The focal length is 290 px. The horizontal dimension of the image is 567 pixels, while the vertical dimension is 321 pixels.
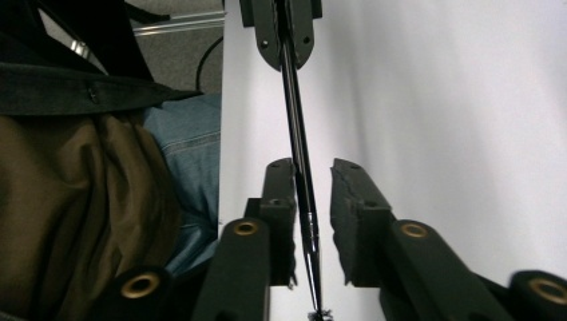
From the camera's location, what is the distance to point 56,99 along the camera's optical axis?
0.269 m

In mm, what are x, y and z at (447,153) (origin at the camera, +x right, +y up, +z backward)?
(120, 5, -211)

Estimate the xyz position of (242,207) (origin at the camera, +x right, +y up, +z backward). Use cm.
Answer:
(-3.0, -3.5, -21.5)

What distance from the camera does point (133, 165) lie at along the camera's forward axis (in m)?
0.286

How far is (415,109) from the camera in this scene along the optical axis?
22.7cm

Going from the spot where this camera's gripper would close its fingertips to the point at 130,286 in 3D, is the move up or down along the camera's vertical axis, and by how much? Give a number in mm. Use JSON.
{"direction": "down", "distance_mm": 19}

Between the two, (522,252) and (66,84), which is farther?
(66,84)

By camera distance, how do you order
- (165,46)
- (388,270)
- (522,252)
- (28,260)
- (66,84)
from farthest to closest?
1. (165,46)
2. (66,84)
3. (28,260)
4. (522,252)
5. (388,270)

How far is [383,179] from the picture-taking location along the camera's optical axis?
0.210 metres

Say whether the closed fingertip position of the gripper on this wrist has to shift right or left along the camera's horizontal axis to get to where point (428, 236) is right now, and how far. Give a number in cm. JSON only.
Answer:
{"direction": "right", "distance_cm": 2.5}

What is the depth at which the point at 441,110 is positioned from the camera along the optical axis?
0.224m

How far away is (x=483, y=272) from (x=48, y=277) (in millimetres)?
331

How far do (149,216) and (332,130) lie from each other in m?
0.193

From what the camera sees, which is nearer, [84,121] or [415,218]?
[415,218]

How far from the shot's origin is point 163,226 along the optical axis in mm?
299

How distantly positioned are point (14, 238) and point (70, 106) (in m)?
0.127

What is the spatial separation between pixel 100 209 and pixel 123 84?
16.0 cm

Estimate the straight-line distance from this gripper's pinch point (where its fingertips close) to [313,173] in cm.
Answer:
10.6

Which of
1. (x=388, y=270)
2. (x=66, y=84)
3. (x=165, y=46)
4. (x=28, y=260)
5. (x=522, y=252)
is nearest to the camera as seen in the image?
(x=388, y=270)

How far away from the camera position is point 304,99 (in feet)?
0.793

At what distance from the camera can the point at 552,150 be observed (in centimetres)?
20.2

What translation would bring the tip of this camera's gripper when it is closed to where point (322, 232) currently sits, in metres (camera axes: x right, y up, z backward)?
(0.019, -0.043, -0.089)

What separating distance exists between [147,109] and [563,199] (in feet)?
1.315

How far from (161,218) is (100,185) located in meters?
0.064

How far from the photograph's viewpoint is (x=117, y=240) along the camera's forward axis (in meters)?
0.274

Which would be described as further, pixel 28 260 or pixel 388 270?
pixel 28 260

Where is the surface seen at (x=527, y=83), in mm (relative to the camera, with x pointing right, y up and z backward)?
(189, 59, -223)
